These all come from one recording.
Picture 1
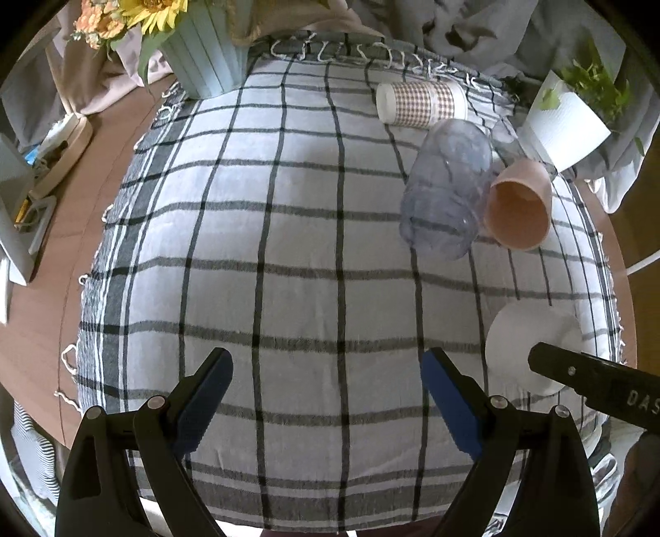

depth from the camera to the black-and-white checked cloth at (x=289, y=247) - 19.3 cm
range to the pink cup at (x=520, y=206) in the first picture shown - 19.6 cm
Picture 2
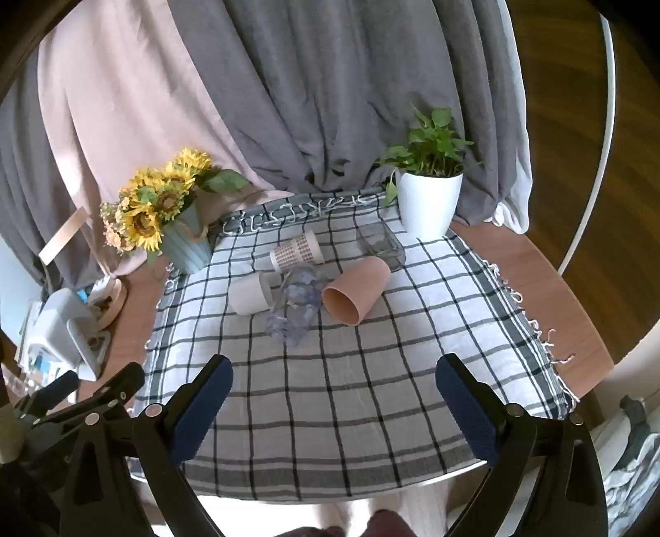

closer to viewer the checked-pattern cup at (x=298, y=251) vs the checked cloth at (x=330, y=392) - the checked cloth
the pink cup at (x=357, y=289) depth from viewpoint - 36.7 cm
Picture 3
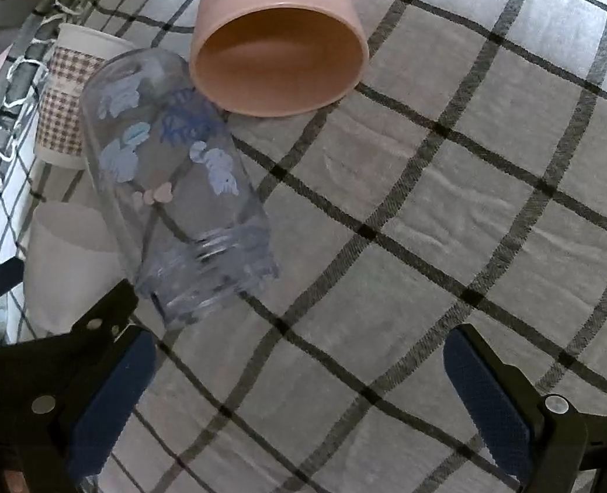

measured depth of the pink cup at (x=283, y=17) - 15.1 cm
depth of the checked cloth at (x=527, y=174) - 12.9 cm
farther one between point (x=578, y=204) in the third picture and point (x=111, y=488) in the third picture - point (x=111, y=488) in the third picture
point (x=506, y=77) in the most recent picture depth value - 13.2 cm
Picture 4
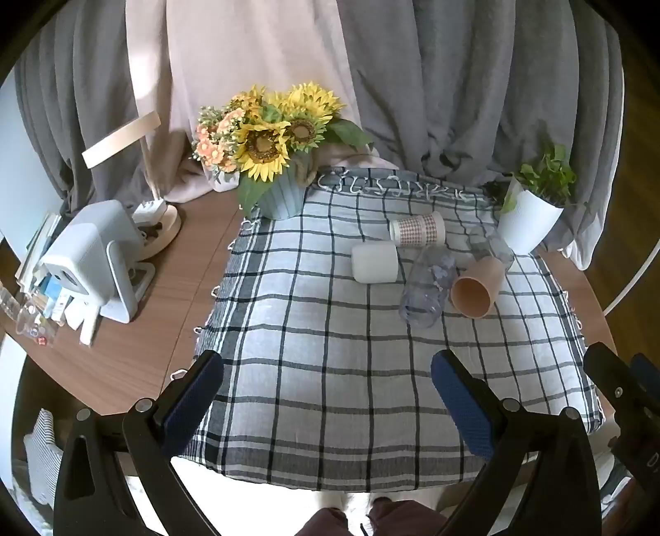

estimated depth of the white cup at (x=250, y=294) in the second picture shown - 40.5 cm
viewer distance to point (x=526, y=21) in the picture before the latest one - 12.7 cm
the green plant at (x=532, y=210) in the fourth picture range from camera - 37.4 cm
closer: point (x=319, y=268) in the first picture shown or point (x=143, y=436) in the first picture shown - point (x=143, y=436) in the first picture shown
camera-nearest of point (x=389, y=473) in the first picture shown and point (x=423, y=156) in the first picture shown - point (x=389, y=473) in the first picture shown
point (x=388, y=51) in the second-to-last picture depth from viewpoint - 15.5 cm
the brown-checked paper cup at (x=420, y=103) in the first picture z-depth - 20.9 cm
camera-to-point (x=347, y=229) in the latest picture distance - 49.9 cm
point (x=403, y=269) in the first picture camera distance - 19.5 cm
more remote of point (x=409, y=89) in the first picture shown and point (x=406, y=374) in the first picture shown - point (x=409, y=89) in the first picture shown
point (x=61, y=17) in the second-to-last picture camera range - 26.5 cm
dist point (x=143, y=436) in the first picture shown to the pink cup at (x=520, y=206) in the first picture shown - 31.7 cm
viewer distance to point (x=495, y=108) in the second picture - 34.1 cm
